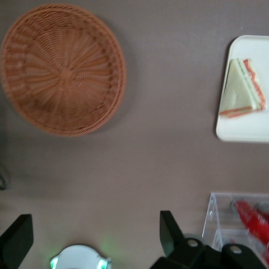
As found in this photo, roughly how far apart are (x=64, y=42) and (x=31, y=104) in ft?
0.570

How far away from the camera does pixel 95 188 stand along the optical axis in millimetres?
653

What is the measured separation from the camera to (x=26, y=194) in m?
0.656

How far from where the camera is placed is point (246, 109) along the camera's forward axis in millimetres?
507

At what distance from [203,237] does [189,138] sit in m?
0.350

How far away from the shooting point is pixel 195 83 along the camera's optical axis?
563mm

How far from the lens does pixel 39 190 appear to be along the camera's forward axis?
65.2 cm

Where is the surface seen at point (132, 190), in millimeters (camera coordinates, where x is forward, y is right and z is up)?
(656, -6, -169)

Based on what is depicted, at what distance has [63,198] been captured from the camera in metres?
0.661

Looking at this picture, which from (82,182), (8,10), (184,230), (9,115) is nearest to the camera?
(8,10)

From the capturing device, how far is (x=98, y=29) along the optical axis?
0.469 meters

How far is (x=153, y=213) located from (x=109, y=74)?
0.441 meters

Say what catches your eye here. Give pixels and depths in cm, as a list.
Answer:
- sandwich (243, 89): 53.5 cm
- basket (63, 67): 53.2 cm

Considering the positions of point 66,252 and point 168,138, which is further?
point 66,252

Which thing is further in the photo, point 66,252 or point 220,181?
point 66,252

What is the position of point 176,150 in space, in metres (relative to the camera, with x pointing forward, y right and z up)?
(0.619, 0.118, -0.045)

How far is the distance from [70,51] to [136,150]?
31.0 centimetres

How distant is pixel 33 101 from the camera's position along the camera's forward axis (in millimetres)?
552
